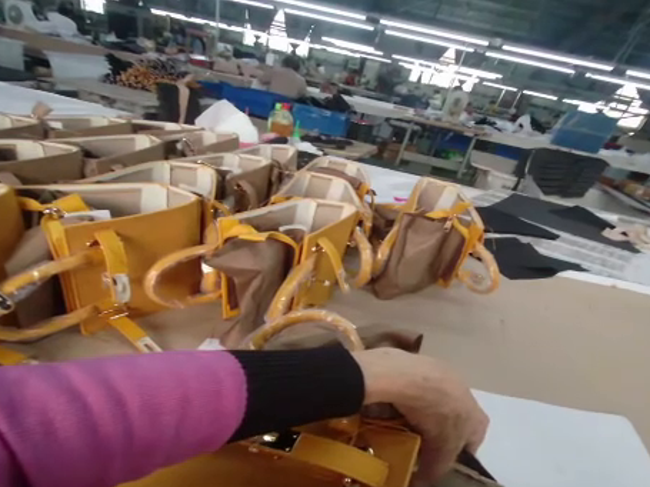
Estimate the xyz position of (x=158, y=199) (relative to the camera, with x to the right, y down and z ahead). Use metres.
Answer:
(-0.198, -0.067, 0.567)

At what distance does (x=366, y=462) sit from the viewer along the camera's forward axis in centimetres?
22.9

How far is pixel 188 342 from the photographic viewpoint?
527 mm

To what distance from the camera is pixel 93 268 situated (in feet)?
1.516

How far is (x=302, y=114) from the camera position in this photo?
4.227 metres

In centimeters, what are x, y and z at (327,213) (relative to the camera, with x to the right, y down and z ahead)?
(0.6, -5.3, 63.8)

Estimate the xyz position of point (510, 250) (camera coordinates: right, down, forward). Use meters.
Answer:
(0.441, 0.023, 1.028)

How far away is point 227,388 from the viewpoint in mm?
184

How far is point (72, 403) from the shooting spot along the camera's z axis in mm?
156

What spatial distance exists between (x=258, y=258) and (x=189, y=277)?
0.603 ft

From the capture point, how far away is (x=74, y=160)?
664 millimetres

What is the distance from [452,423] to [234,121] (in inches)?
59.41

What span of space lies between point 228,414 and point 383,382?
84 millimetres

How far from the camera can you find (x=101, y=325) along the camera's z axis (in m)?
0.517

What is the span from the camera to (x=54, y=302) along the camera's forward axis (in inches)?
19.13
